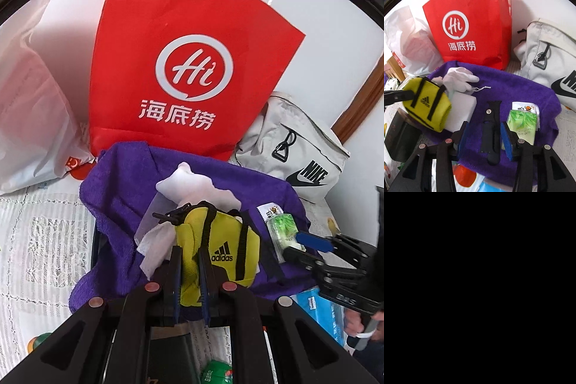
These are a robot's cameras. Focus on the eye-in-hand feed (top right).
1. Work out how far the red paper bag near <470, 30> is from the camera's viewpoint.
16.9cm.
2. Which one is deeper in the image, the white glove near <459, 79> or the white sponge block near <461, 109>?
The white glove.
3. I'd like the distance from the camera to the towel near <512, 91>.
20.8cm.
4. I wonder if the black watch strap near <491, 126> is further away from the camera than the green tissue pack near <522, 126>. Reply YES or NO.
YES.
5. please estimate depth for the point at <488, 126>
17.2cm.
6. Give the depth of the point at <534, 95> relative to the camera.
18.1cm.
7. How far is the point at <546, 112> from where the picture was taken?
14.2cm.
